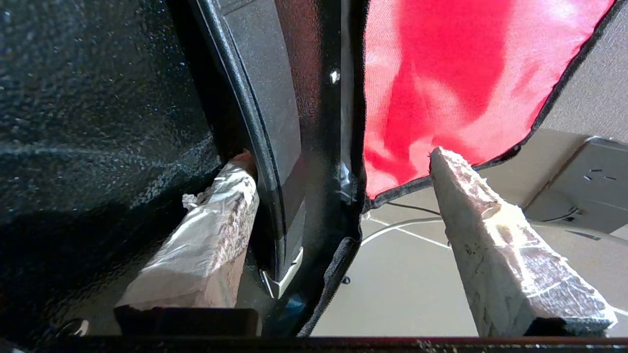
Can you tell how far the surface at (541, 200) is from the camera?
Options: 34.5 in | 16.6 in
16.6 in
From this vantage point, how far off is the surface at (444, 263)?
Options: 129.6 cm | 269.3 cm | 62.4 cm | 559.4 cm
62.4 cm
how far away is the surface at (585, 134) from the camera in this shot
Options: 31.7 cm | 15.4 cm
31.7 cm
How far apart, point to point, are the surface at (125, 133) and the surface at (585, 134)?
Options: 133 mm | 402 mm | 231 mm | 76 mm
402 mm
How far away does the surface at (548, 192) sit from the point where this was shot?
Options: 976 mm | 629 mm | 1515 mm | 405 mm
405 mm
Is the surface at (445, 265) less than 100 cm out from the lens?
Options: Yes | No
Yes
